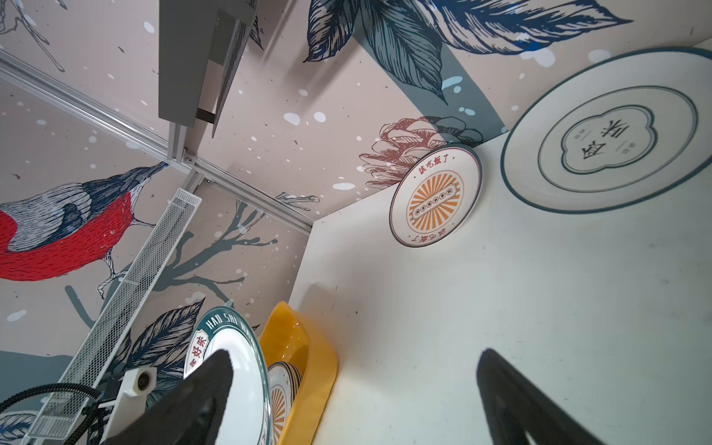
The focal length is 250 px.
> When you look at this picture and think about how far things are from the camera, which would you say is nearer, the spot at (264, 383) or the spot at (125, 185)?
The spot at (264, 383)
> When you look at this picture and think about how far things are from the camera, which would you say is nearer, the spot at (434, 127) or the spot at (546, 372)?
The spot at (546, 372)
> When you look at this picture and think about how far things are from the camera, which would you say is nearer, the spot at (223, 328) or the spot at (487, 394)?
The spot at (487, 394)
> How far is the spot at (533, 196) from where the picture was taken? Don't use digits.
Eleven inches
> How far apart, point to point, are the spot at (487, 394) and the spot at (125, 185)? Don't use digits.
Thirty-two inches
